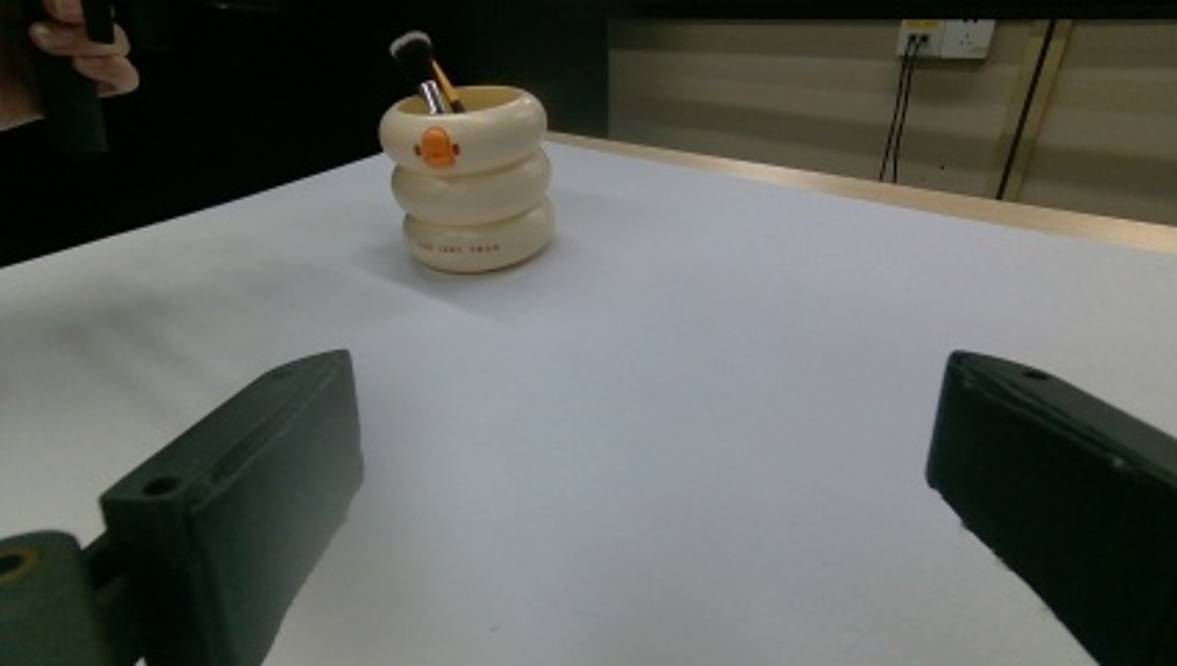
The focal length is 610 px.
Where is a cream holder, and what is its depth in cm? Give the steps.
Position in the image: (473, 173)
Endpoints: (460, 116), (489, 269)
Apparent span = √((489 - 460)² + (269 - 116)²) = 156 px
Real span ≈ 9.1 cm
Depth = focal length · real span / apparent span = 610 · 9.1 / 156 = 35.6 cm
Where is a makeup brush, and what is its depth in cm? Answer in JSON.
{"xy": [409, 48], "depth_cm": 36.4}
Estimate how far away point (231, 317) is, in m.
0.36
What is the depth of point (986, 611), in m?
0.18
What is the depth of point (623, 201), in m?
0.47
